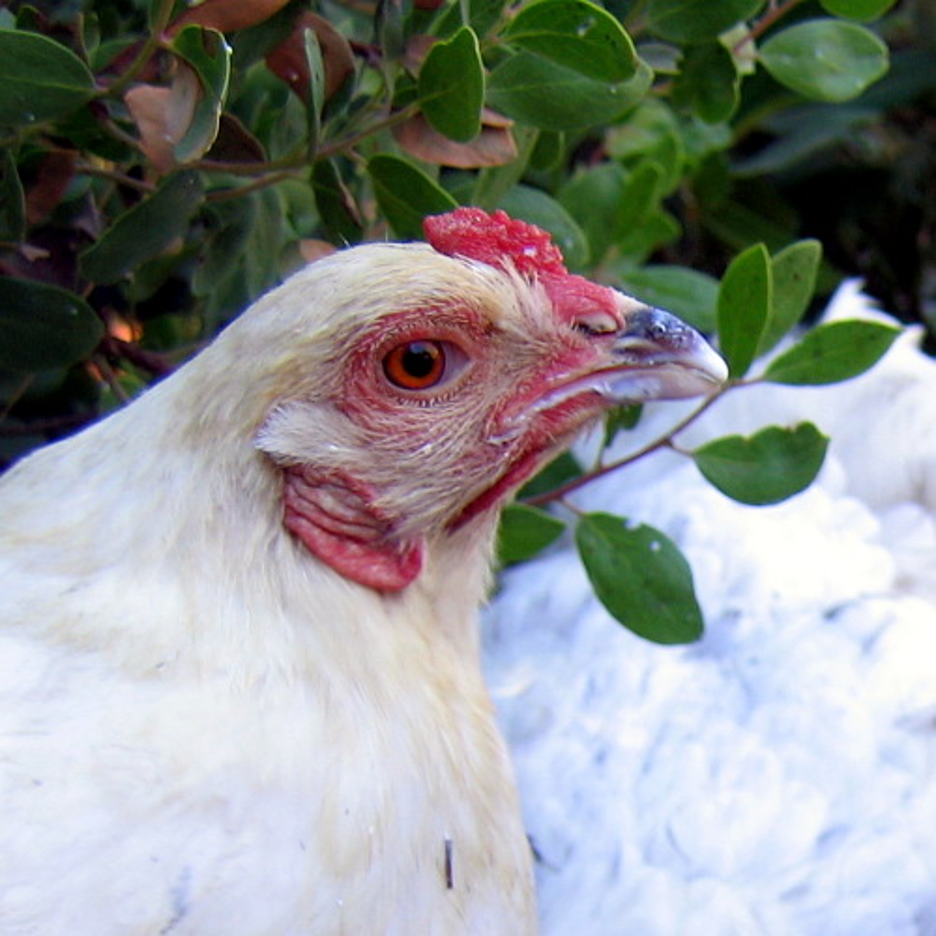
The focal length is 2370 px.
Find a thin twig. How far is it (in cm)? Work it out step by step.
Pixel: (628, 457)
Opposite edges: (530, 506), (742, 382)
Size in pixels = √((742 - 530)² + (506 - 382)²) = 246 px
Physical size ≈ 4.7 cm
Distance = focal length × physical size / size in pixels = 2370 × 4.7 / 246 = 45.3 cm
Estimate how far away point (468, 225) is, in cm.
36.5
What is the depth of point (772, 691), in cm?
47.7
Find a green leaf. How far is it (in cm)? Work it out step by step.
Pixel: (562, 94)
Opposite edges: (487, 88), (643, 98)
Size in pixels = √((643 - 487)² + (98 - 88)²) = 156 px
Physical size ≈ 2.6 cm
Distance = focal length × physical size / size in pixels = 2370 × 2.6 / 156 = 39.5 cm
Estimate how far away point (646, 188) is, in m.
0.492
